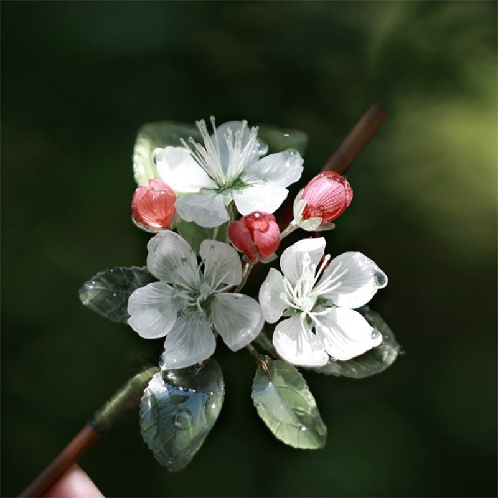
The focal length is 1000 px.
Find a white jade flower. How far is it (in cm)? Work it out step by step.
Position in the image: (226, 173)
Edges: (160, 176), (302, 170)
Apparent size = √((302 − 160)² + (176 − 170)²) = 142 px
True size ≈ 3.5 cm
Depth = focal length × true size ÷ apparent size = 1000 × 3.5 ÷ 142 = 24.6 cm
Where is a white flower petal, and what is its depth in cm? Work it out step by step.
Position in the image: (353, 279)
Edges: (317, 286), (385, 274)
Apparent size = √((385 − 317)² + (286 − 274)²) = 69 px
True size ≈ 1.6 cm
Depth = focal length × true size ÷ apparent size = 1000 × 1.6 ÷ 69 = 23.2 cm
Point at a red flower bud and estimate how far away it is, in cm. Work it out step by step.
Position in the image: (324, 198)
Edges: (295, 220), (347, 181)
Apparent size = √((347 − 295)² + (220 − 181)²) = 65 px
True size ≈ 1.5 cm
Depth = focal length × true size ÷ apparent size = 1000 × 1.5 ÷ 65 = 23.1 cm
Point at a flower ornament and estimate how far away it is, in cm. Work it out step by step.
Position in the image: (218, 282)
Edges: (184, 465), (243, 123)
Apparent size = √((243 − 184)² + (465 − 123)²) = 347 px
True size ≈ 8.1 cm
Depth = focal length × true size ÷ apparent size = 1000 × 8.1 ÷ 347 = 23.3 cm
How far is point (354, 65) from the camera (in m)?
0.36
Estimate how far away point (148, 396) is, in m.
0.23
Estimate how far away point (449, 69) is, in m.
0.36
